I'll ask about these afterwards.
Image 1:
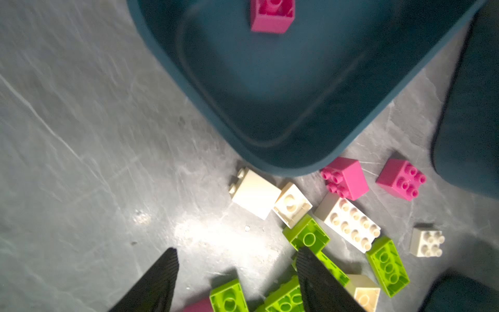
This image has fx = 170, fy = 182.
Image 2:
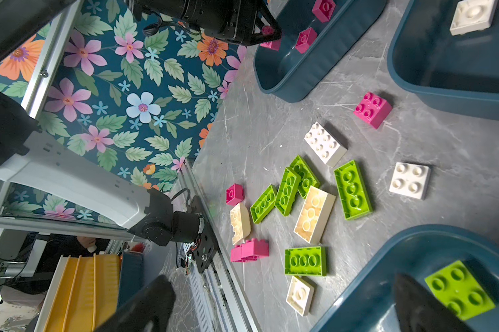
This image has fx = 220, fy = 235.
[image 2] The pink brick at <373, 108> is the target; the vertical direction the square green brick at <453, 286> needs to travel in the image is up.
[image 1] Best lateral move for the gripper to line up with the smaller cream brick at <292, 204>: right.
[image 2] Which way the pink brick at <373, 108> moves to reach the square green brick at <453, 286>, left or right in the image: right.
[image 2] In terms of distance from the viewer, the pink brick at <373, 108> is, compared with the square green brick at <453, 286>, farther.
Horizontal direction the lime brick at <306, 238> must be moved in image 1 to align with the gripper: left.
